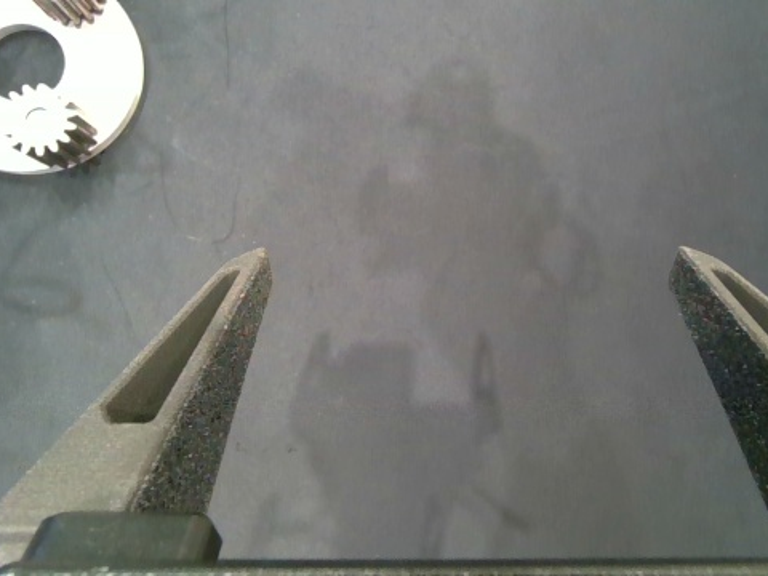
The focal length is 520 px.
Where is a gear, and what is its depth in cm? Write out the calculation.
Location: (52, 136)
Opposite edges: (34, 157), (62, 100)
Size in the image = √((62 - 34)² + (157 - 100)²) = 64 px
Real size ≈ 3.7 cm
Depth = focal length · real size / size in the image = 520 · 3.7 / 64 = 30.1 cm
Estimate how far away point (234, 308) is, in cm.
10.1
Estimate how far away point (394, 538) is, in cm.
33.2
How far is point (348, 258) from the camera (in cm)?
34.3
